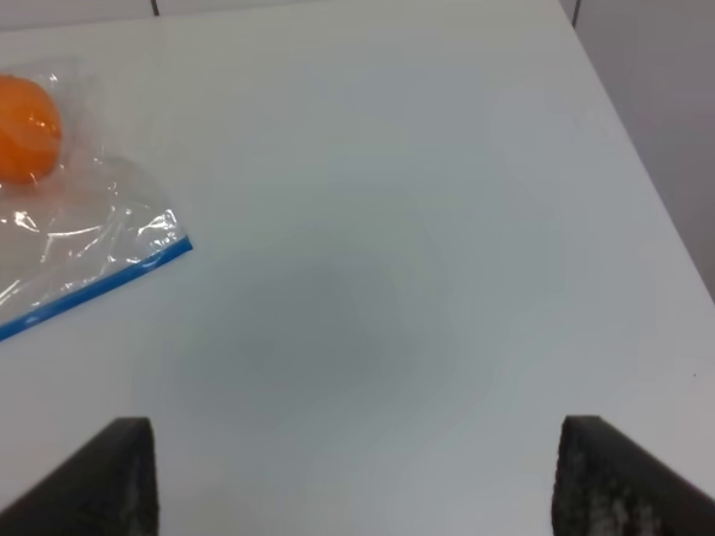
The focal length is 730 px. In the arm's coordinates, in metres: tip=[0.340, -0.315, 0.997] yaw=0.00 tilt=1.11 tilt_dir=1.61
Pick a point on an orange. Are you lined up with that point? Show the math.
Orange: at (3, 122)
Going straight down, the gripper lands: below the picture
Gap right in the picture ≈ -0.222 m
Gap up in the picture ≈ 0.347 m
Picture right, in the arm's axes = (cos(yaw), sin(yaw)) = (cos(0.00), sin(0.00)) = (1.000, 0.000)
Picture up, in the arm's axes = (-sin(yaw), cos(yaw)) = (0.000, 1.000)
Move = gap right × picture right + gap up × picture up = -0.222 × (1.000, 0.000) + 0.347 × (0.000, 1.000) = (-0.222, 0.347) m
Goal = tip + move = (0.340, -0.315) + (-0.222, 0.347) = (0.118, 0.032) m
Distance to move = √((-0.222)² + 0.347²) = 0.412 m
Lined up (within 0.02 m)? 0.412 ≥ 0.02, so no
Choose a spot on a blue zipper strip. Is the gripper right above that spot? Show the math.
Blue zipper strip: at (176, 249)
Going straight down, the gripper lands: below the picture
Gap right in the picture ≈ -0.114 m
Gap up in the picture ≈ 0.286 m
Picture right, in the arm's axes = (cos(yaw), sin(yaw)) = (cos(0.00), sin(0.00)) = (1.000, 0.000)
Picture up, in the arm's axes = (-sin(yaw), cos(yaw)) = (0.000, 1.000)
Move = gap right × picture right + gap up × picture up = -0.114 × (1.000, 0.000) + 0.286 × (0.000, 1.000) = (-0.114, 0.286) m
Goal = tip + move = (0.340, -0.315) + (-0.114, 0.286) = (0.226, -0.029) m
Distance to move = √((-0.114)² + 0.286²) = 0.308 m
Lined up (within 0.02 m)? 0.308 ≥ 0.02, so no
